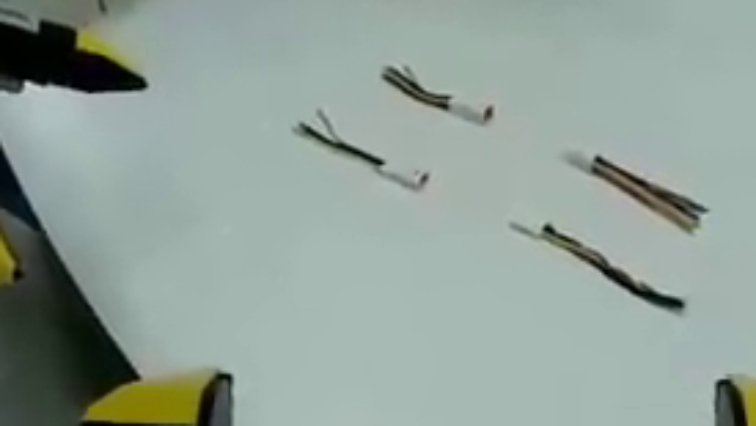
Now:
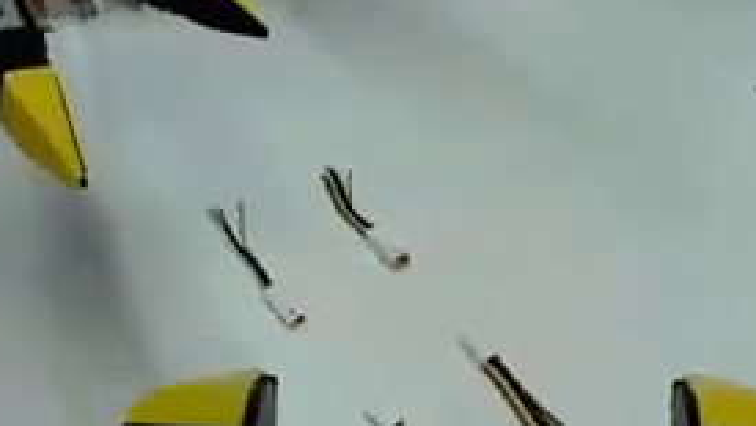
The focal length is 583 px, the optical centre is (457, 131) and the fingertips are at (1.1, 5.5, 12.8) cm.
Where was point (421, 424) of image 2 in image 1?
[565, 221]
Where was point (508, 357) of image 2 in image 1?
[605, 154]
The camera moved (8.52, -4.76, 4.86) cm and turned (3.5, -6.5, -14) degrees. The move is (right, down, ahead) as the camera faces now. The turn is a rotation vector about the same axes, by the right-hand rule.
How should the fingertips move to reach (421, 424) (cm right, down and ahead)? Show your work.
Same point in image 1: (565, 221)
Lens distortion: significant, but it mostly cancels in the depth
Corrected for the turn = (565, 221) rotated by (-3.5, 6.5, 14) degrees = (606, 293)
Parallax in x = 606 − 421 = 185 px
Pixels from centre = 606 − 457 = 149 px
Depth = (focal length × move right − pixels from centre × move ahead) / parallax = (583 × 8.52 − 149 × 4.86) / 185 = (4967.16 − 724.14) / 185 = 4243.02 / 185 = 22.9 cm
Right of the camera ≈ -1.5 cm
Down from the camera ≈ 12.6 cm
From the fingertips = (right, down, depth) − fingertips = (-1.5, 12.6, 22.9) − (1.1, 5.5, 12.8) = (-2.6, 7.1, 10.1) cm
If I closed now, would that point be between the fingertips? no
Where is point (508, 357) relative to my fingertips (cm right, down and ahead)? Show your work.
Same point in image 1: (605, 154)
Lens distortion: small
Corrected for the turn = (605, 154) rotated by (-3.5, 6.5, 14) degrees = (663, 236)
Parallax in x = 663 − 508 = 155 px
Pixels from centre = 663 − 457 = 206 px
Depth = (focal length × move right − pixels from centre × move ahead) / parallax = (583 × 8.52 − 206 × 4.86) / 155 = (4967.16 − 1001.16) / 155 = 3966 / 155 = 25.6 cm
Right of the camera ≈ 2.4 cm
Down from the camera ≈ 10.5 cm
From the fingertips = (right, down, depth) − fingertips = (2.4, 10.5, 25.6) − (1.1, 5.5, 12.8) = (1.3, 5.0, 12.8) cm
If I closed now, would that point be between the fingertips? no
